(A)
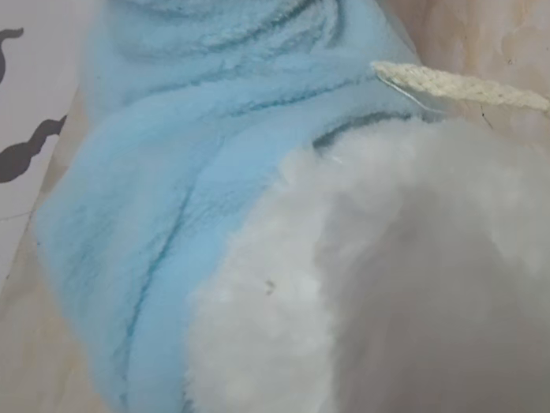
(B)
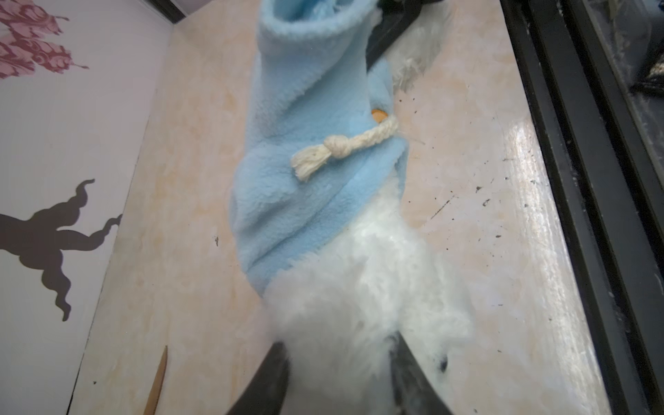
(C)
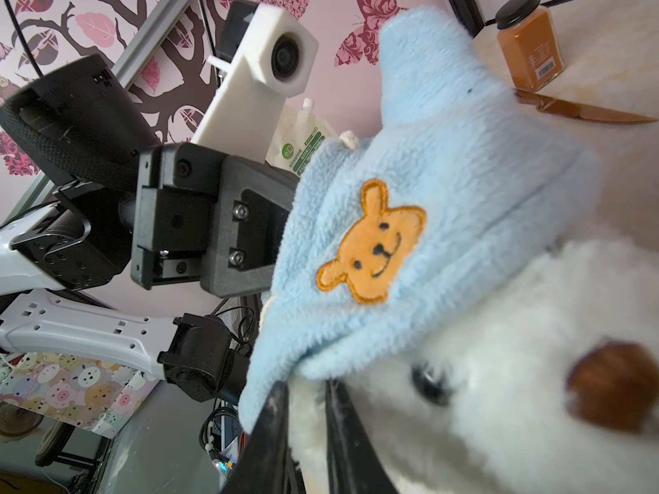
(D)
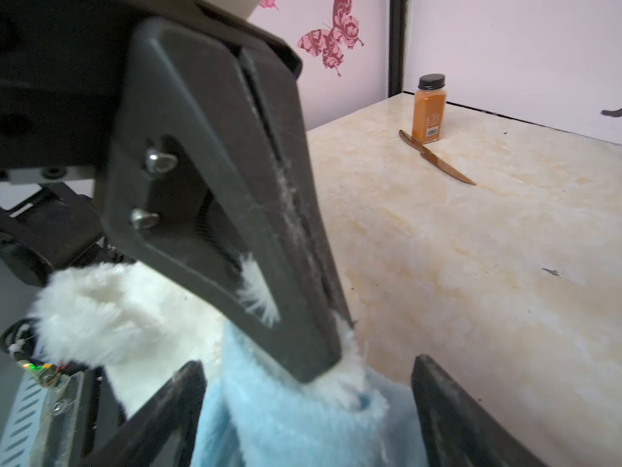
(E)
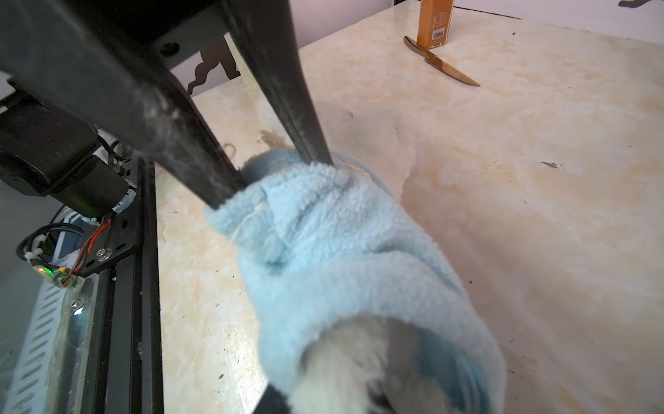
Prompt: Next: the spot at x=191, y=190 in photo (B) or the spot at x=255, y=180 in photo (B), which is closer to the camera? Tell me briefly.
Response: Closer: the spot at x=255, y=180 in photo (B)

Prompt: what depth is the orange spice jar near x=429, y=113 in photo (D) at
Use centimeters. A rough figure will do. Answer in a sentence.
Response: It's roughly 47 cm from the lens.

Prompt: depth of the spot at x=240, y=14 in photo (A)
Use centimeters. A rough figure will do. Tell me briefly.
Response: Maybe 13 cm.

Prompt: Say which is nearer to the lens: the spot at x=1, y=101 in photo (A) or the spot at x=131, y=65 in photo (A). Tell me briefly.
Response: Going with the spot at x=131, y=65 in photo (A).

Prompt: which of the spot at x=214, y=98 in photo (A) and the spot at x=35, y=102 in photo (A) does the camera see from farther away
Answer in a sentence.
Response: The spot at x=35, y=102 in photo (A) is the more distant one.

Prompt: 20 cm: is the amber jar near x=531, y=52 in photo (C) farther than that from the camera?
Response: yes

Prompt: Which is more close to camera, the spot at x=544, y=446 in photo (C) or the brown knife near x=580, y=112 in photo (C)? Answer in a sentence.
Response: The nearer one is the spot at x=544, y=446 in photo (C).

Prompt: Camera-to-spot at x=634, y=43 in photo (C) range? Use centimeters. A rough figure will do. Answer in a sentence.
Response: The spot at x=634, y=43 in photo (C) sits about 34 cm away.

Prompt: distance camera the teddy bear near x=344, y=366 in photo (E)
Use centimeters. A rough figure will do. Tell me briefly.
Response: Estimated at 5 cm.

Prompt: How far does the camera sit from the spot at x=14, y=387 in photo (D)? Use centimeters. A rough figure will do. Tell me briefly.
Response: About 29 cm from the camera.

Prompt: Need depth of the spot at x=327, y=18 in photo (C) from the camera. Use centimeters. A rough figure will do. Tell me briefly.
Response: Roughly 55 cm from the viewpoint.

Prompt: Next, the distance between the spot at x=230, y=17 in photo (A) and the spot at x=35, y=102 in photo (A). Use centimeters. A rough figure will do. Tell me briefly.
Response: roughly 55 cm

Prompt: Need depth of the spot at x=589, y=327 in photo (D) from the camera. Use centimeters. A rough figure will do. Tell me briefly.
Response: 24 cm or so.

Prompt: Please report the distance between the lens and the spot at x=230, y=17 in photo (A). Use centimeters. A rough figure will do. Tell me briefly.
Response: About 13 cm from the camera.

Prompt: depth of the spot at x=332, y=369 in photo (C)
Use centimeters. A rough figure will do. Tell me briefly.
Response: 8 cm.

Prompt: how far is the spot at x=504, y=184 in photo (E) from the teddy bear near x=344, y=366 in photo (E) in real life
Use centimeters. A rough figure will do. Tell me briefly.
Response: About 27 cm, straight-line.

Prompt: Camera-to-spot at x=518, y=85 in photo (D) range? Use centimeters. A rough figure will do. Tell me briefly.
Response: Around 52 cm.

